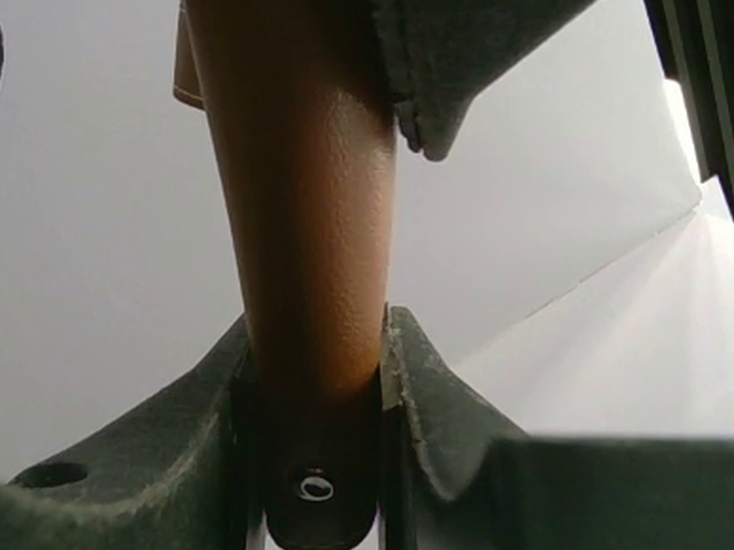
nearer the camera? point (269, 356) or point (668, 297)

Point (269, 356) is closer.

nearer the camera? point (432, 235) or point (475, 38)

Point (475, 38) is closer.

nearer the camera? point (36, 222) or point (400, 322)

Point (400, 322) is closer.

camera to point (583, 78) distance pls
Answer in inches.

It's 32.2 in away.

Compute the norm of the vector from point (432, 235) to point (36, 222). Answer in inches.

~14.4 in

